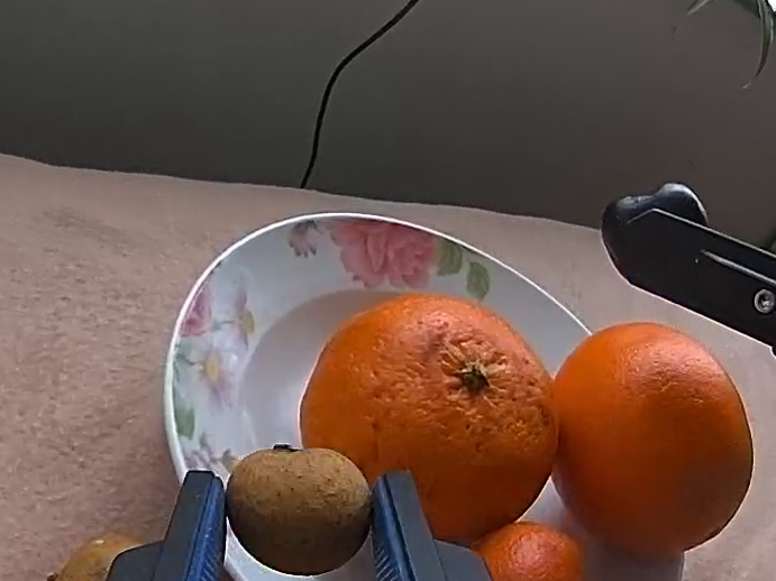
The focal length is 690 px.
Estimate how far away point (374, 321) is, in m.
0.182
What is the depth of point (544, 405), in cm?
17.4
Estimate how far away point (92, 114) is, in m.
0.393
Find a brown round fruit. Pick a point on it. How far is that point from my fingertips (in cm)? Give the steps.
Where the fingertips would meet: pixel (296, 491), depth ≈ 13.1 cm
Brown round fruit: pixel (297, 507), depth ≈ 11.5 cm
Forward = object depth − fingertip depth = 11.5 − 13.1 = -1.6 cm
Right of the fingertips ≈ 0.0 cm
Down from the fingertips ≈ -0.1 cm
Straight-line distance = √(forward² + right² + down²) = √((-1.6)² + 0.0² + (-0.1)²) = 1.6 cm
